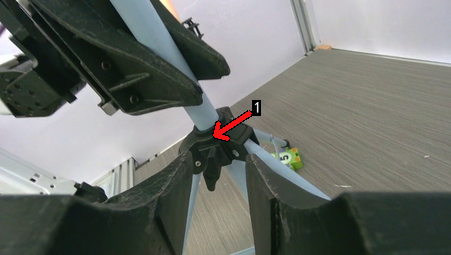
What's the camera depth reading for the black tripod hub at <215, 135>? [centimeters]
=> 16.1 cm
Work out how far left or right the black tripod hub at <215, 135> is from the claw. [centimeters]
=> left: 0.2 cm
